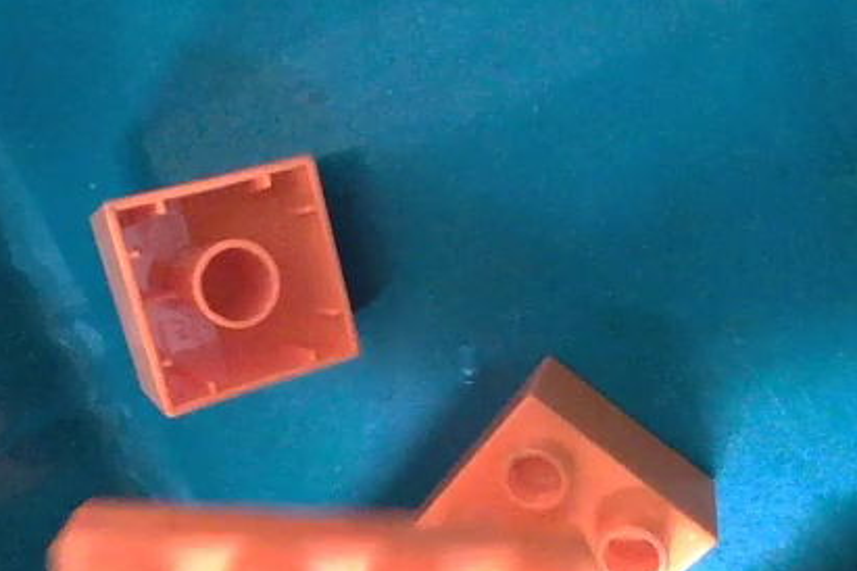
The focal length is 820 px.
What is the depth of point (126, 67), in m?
0.14
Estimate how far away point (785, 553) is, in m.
0.12
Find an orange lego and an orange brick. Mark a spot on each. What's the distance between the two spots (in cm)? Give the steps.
Orange lego: at (226, 278), depth ≈ 12.5 cm
Orange brick: at (564, 463), depth ≈ 11.2 cm
Difference in the image plane ≈ 5.5 cm
Depth difference = 12.5 - 11.2 = 1.3 cm
Straight-line distance = √(difference in the image plane² + depth difference²) = √(5.5² + 1.3²) = 5.7 cm
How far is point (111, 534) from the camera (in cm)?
10.3
